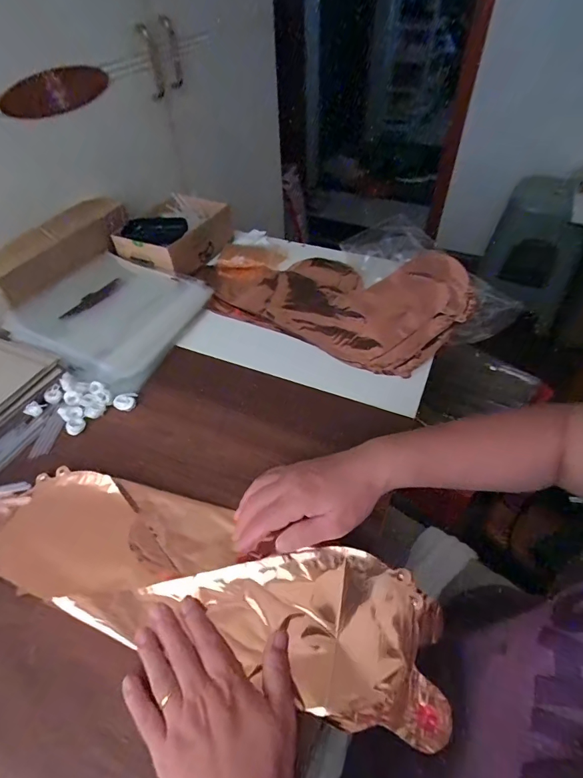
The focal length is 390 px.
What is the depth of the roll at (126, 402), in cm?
49.6
